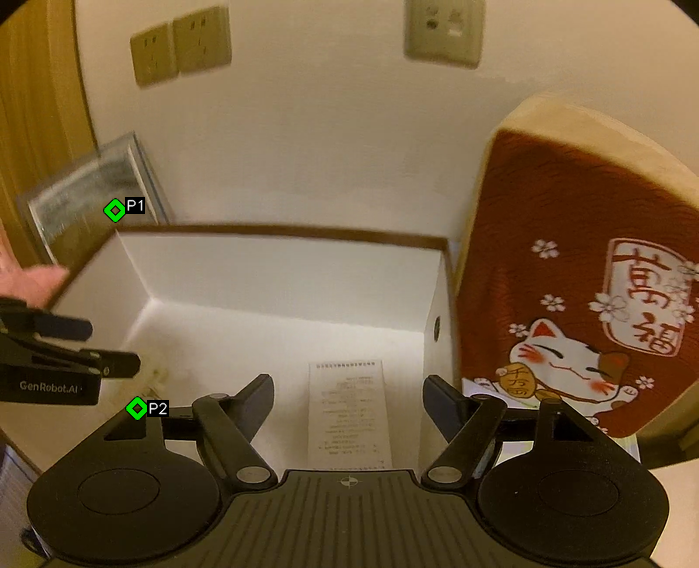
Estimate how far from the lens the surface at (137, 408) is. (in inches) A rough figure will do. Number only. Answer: 3
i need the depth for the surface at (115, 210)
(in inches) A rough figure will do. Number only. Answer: 16
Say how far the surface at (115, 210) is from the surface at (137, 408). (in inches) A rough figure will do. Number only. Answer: 19
